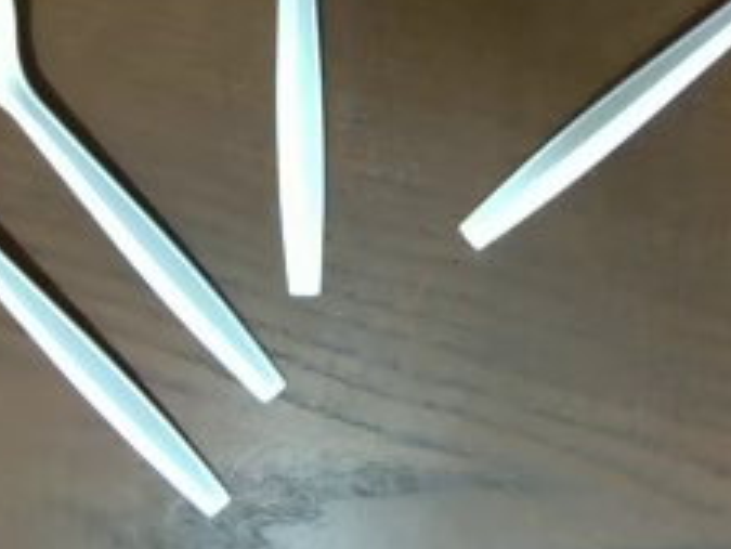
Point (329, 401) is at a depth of 274 millimetres.
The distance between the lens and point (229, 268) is 272 millimetres.
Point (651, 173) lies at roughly 259 millimetres from the camera.
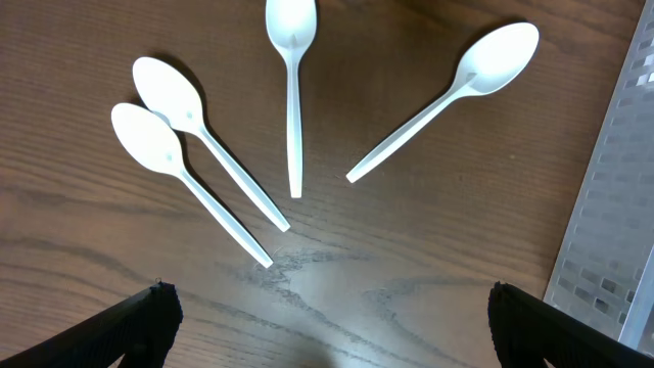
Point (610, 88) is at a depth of 245 millimetres.
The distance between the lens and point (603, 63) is 243 millimetres.
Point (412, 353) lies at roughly 271 millimetres from the camera.
